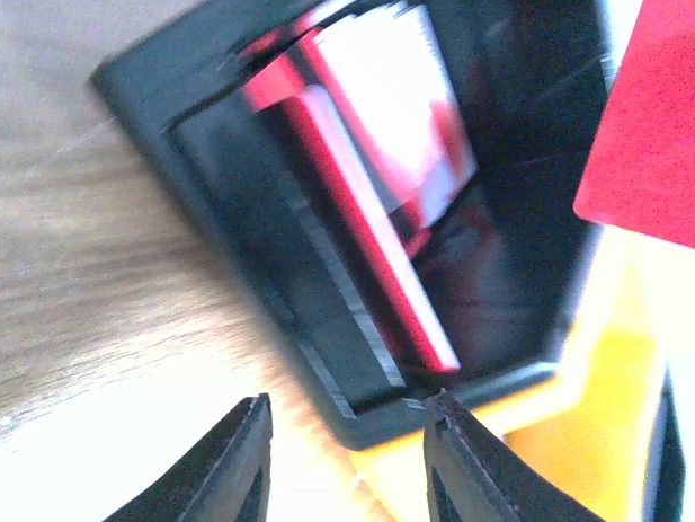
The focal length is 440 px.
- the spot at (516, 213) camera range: 0.19m
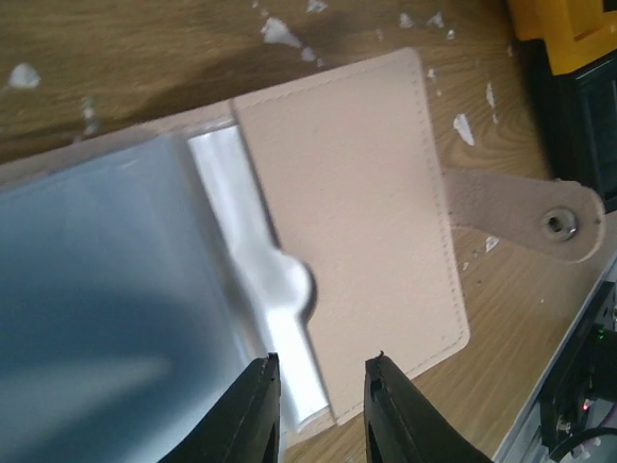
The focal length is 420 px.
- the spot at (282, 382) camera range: 0.12m
